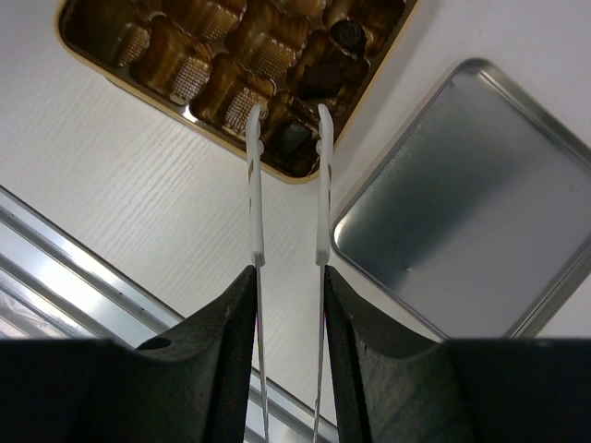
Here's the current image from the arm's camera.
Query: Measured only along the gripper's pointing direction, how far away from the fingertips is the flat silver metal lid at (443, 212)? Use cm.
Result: 11
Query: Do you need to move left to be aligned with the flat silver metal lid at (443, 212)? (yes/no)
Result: no
